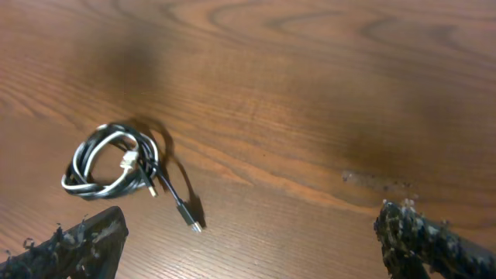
In the direction the gripper is pointing, how far off is the small plug at (191, 222)?
=> 155 millimetres
Which way must you shift to be aligned with the small plug at (191, 222): left or right?
=> left
